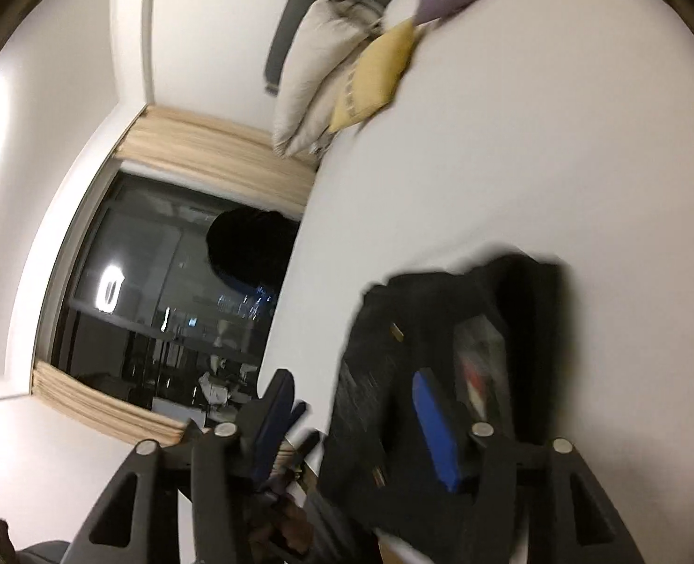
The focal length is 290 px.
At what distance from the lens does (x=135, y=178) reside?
7.126 feet

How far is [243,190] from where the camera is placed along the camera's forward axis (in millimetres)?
2292

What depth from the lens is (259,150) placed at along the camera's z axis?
7.892 ft

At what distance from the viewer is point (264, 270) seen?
198.4cm

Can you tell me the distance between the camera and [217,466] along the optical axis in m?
0.062

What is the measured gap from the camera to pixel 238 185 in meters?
2.281

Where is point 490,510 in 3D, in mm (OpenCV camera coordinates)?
(32, 49, 42)

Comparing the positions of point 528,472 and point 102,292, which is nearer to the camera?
point 528,472

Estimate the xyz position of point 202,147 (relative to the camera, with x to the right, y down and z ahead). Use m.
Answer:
(-1.318, -1.248, 2.200)

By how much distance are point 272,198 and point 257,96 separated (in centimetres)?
97.6

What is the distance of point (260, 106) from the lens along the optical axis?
217.3 centimetres

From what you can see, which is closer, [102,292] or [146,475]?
[146,475]

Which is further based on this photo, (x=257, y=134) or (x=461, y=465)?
(x=257, y=134)

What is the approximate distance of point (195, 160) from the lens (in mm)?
2157

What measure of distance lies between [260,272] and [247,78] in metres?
1.672

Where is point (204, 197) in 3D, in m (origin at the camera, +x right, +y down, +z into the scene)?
(-1.327, -0.808, 2.391)

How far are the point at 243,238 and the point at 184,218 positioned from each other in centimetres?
99.1

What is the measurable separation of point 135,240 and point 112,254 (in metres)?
0.270

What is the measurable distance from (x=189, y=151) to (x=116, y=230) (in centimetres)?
102.2

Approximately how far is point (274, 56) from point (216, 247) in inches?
58.84

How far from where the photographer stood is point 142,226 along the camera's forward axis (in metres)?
2.207
